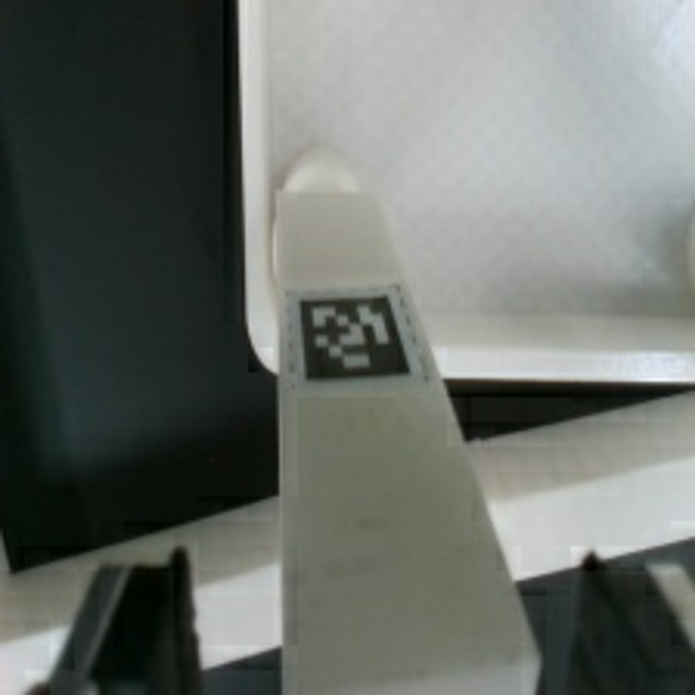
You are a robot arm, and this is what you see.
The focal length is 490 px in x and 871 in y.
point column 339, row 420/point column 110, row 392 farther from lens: Point column 110, row 392.
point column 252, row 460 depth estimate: 209 millimetres.
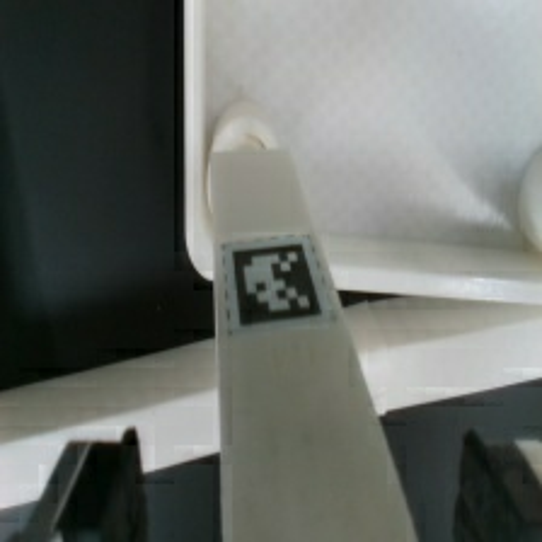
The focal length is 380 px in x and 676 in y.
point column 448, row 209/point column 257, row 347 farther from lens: Point column 448, row 209.
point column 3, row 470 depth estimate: 182 millimetres.
